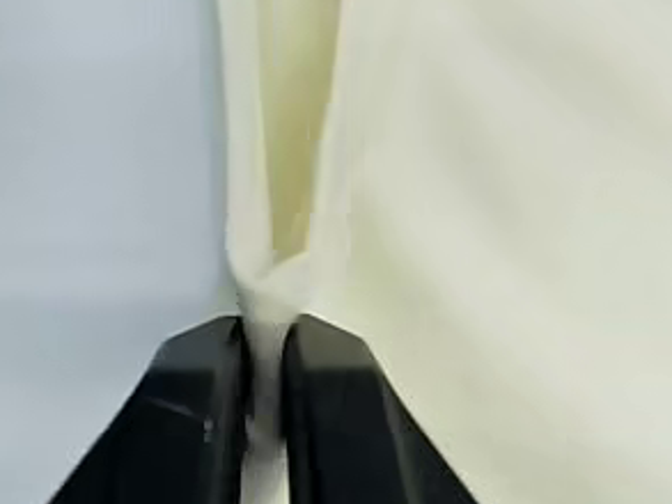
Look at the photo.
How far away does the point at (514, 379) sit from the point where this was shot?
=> 134 millimeters
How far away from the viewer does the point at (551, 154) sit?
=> 148 millimeters
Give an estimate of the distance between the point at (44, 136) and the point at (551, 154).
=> 110 millimeters
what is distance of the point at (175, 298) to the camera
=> 143 millimeters
